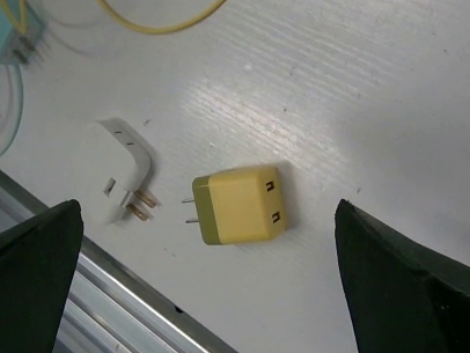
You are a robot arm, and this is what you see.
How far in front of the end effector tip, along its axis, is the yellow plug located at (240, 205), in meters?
Roughly 0.059 m ahead of the tips.
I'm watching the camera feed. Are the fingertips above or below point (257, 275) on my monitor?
The fingertips appear above point (257, 275) in the picture.
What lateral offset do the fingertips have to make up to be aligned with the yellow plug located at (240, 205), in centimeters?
Around 1.5 cm to the right.
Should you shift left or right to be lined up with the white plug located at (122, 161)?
That's left.
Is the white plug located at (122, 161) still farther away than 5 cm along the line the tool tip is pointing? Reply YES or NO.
YES
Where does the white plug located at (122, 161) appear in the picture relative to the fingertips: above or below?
In the picture, the white plug located at (122, 161) is above the fingertips.
